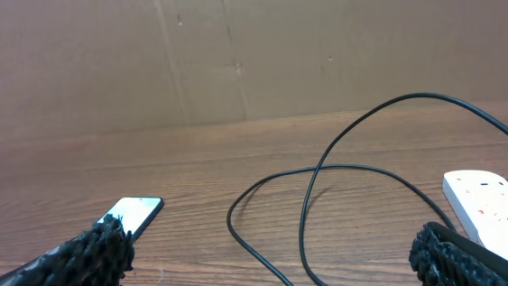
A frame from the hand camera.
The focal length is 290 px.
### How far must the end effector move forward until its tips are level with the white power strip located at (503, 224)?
143 millimeters

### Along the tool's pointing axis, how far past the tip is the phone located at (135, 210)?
253 millimeters

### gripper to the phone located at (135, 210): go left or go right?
left

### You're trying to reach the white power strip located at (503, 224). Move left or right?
right

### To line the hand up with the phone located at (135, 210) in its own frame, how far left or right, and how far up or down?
204 millimeters left / 205 millimeters down

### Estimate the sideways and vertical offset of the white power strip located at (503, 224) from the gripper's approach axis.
212 millimeters right / 126 millimeters down

